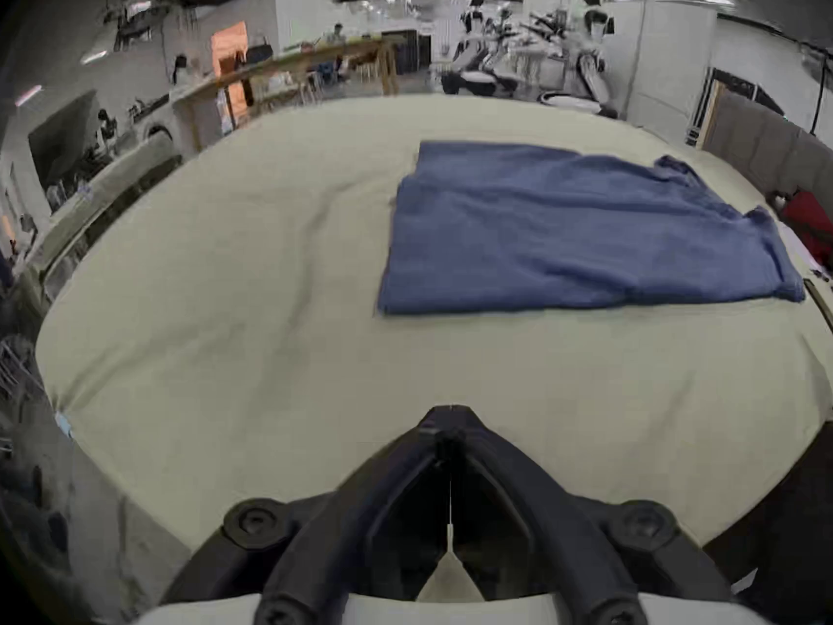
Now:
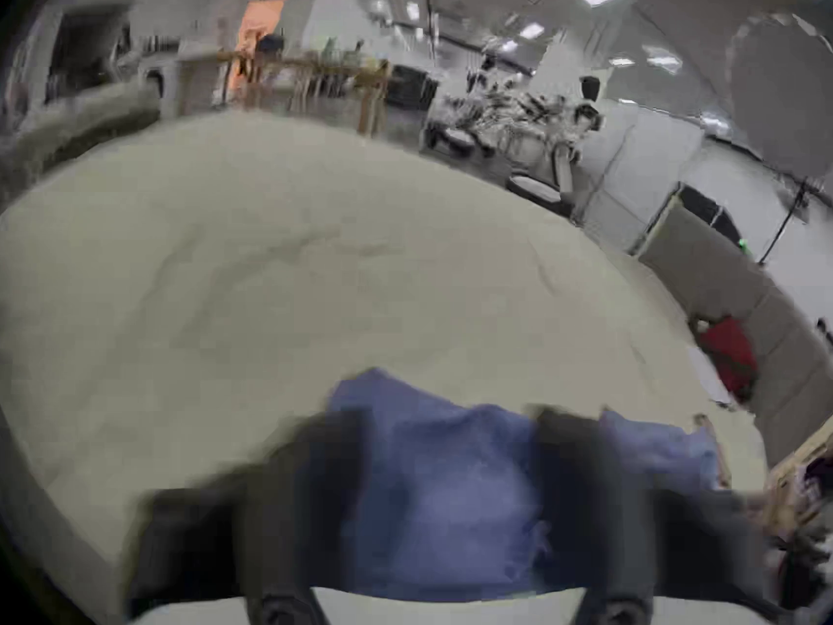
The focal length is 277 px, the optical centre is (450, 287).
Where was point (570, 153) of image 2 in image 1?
[595, 61]
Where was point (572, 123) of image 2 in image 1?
[586, 33]
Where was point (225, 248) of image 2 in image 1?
[381, 199]
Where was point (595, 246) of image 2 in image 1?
[665, 142]
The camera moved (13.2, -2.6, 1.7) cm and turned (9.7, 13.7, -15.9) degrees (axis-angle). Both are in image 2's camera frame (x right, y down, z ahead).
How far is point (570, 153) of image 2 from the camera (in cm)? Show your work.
In image 1: (595, 61)
Lens distortion: too large to triangulate
Depth by eye ≈ 223.4 cm
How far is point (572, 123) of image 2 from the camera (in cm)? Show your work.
In image 1: (586, 33)
Lens distortion: too large to triangulate
Depth by eye ≈ 201.4 cm
